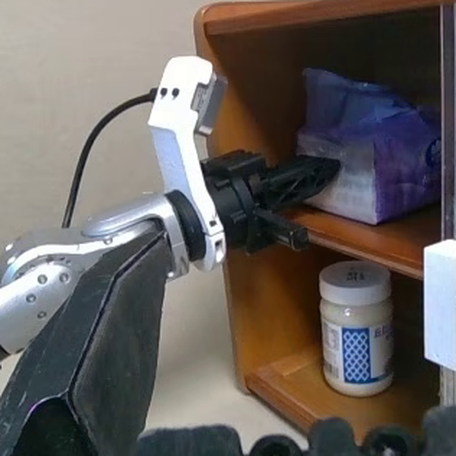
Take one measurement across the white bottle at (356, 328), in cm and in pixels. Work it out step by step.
Actual span ≈ 5.0 cm
Edge pixels: (321, 330), (391, 327)
Span in the image = √((391 - 321)² + (330 - 327)²) = 70 px
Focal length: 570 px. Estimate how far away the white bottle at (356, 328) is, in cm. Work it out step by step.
Depth = focal length × actual span / span in the image = 570 × 5.0 / 70 = 40.7 cm
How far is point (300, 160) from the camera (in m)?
0.406
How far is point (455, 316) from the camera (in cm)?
28.1
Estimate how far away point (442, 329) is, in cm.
29.3
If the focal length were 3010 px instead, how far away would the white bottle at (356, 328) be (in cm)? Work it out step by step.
Depth = focal length × actual span / span in the image = 3010 × 5.0 / 70 = 215.0 cm
